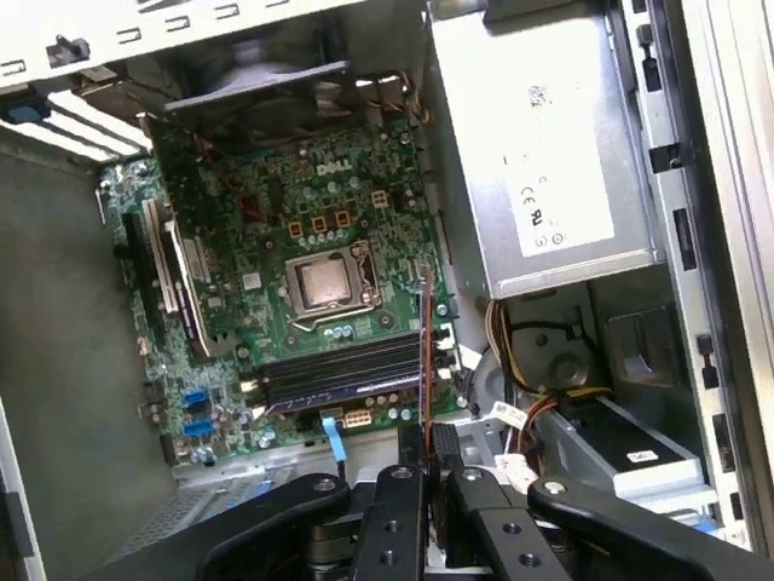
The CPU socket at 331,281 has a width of 7 cm.
